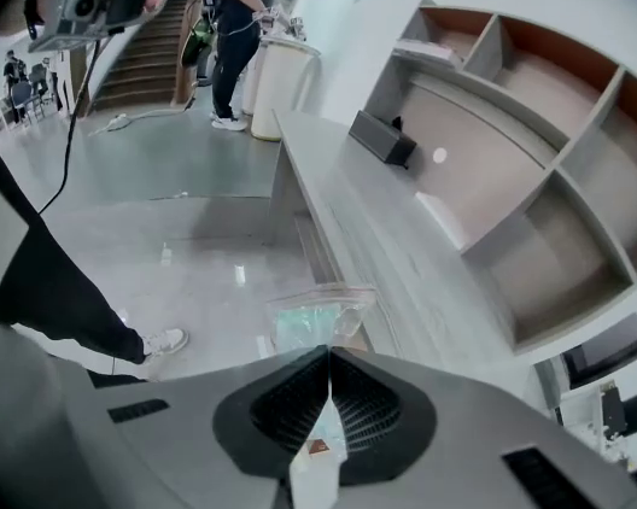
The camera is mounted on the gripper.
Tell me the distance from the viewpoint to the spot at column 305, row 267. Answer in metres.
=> Looks like 1.036 m.
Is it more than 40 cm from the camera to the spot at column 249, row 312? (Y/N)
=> Y
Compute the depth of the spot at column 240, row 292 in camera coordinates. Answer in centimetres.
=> Somewhere near 83.5 cm.
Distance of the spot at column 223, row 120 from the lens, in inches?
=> The depth is 47.6 in.
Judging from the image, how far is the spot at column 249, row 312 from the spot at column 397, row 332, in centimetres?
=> ~74.8 cm
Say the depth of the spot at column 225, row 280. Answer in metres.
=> Roughly 0.846 m.
